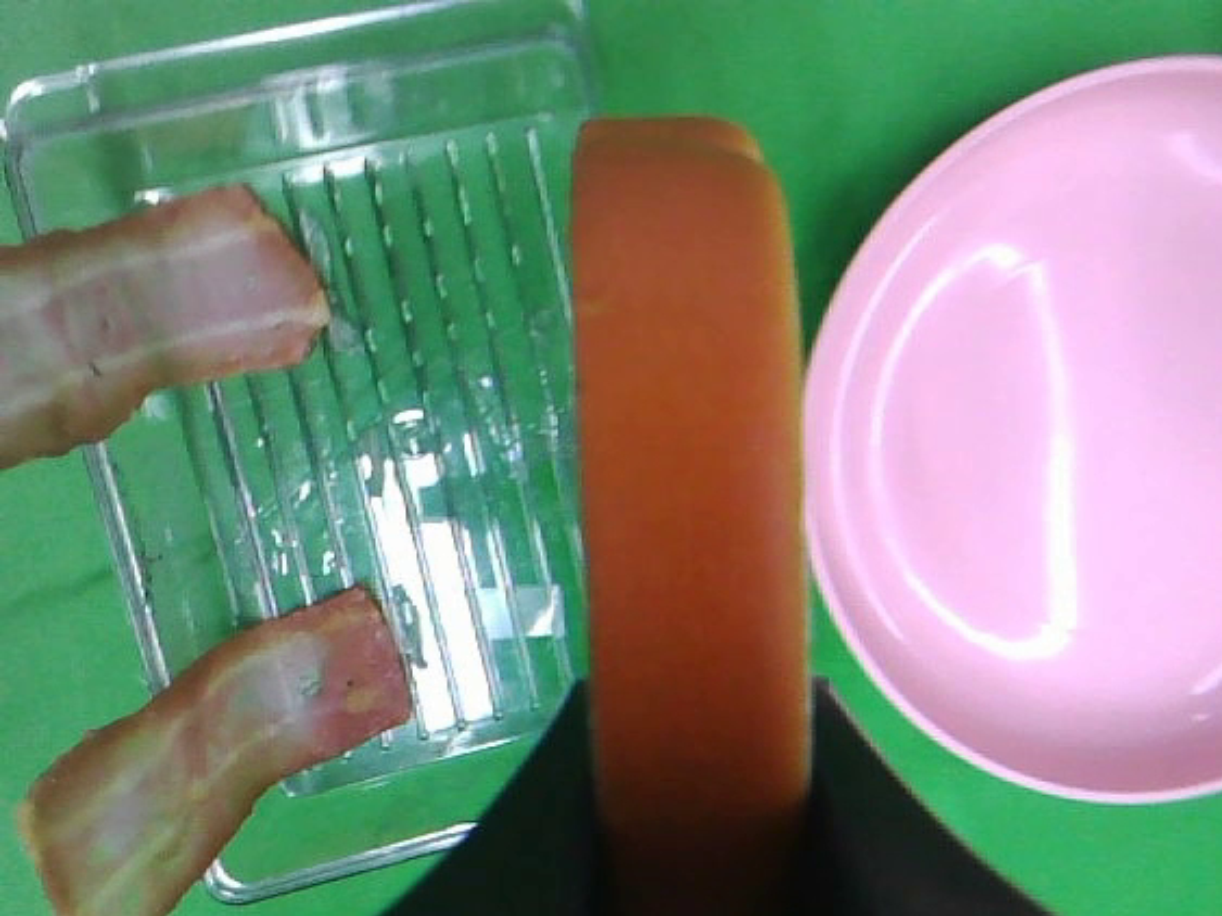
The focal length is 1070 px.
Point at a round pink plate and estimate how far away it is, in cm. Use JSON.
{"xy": [1097, 411], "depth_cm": 32.7}
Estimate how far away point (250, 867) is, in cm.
31.1
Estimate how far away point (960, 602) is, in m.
0.327
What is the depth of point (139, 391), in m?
0.270
